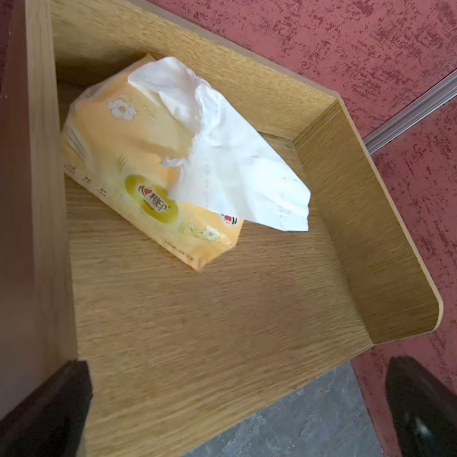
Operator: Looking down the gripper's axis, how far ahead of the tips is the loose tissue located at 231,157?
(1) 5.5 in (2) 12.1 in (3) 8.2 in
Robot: 1
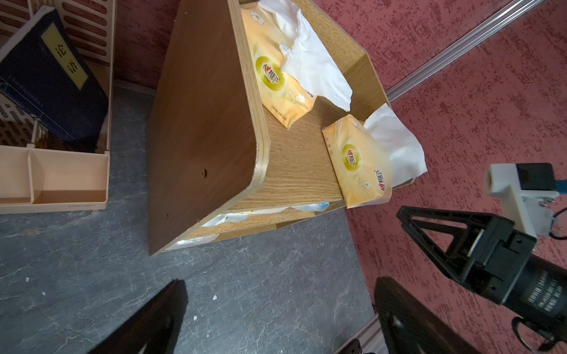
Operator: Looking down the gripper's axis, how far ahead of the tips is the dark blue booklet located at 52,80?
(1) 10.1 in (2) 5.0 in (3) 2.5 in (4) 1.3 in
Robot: 1
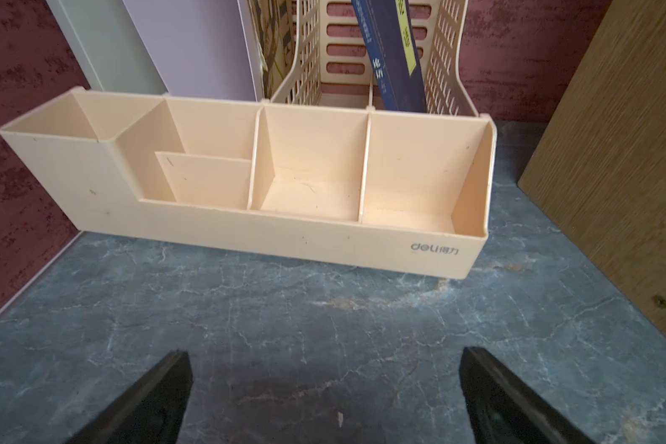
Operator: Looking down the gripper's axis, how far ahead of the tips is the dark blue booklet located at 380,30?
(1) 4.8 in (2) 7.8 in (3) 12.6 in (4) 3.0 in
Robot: 2
